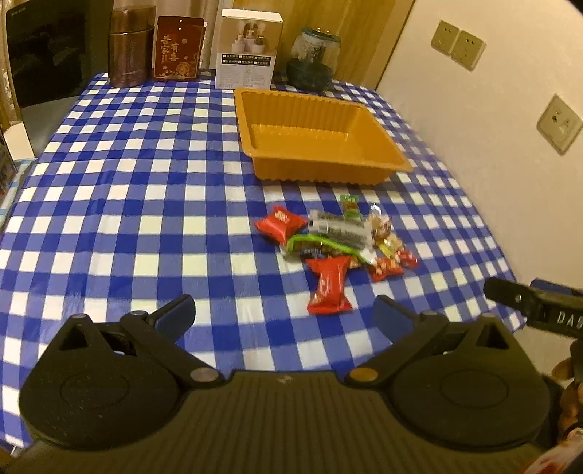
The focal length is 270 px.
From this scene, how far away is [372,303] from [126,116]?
521 millimetres

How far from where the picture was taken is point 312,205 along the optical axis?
1.264 ft

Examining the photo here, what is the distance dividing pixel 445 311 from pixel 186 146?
46.6 cm

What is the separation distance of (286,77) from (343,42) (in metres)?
0.207

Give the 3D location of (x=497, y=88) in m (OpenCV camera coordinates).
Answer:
(0.465, -0.309, 0.391)

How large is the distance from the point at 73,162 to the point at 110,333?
1.302 feet

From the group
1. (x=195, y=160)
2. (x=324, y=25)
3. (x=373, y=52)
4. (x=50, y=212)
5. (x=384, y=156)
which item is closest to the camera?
(x=50, y=212)

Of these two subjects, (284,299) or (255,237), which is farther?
(255,237)

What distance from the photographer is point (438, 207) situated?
0.467 metres

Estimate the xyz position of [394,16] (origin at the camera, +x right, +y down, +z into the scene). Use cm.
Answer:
(33.0, -63.8, 57.4)

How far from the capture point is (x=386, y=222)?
1.180 ft

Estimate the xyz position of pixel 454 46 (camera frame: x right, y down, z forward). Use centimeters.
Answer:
(42.7, -46.3, 46.4)

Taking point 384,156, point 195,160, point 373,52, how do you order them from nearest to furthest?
point 195,160, point 384,156, point 373,52

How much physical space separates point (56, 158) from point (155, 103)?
235mm

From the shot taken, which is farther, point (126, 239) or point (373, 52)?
point (373, 52)

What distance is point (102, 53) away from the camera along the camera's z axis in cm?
50.9

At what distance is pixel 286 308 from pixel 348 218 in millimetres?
150

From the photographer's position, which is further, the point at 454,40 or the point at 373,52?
the point at 373,52

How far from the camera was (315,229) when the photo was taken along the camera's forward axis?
33.3 centimetres

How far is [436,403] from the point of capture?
1.74 inches

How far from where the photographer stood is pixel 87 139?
1.186 feet

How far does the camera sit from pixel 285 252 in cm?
31.2

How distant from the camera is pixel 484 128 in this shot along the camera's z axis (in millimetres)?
454
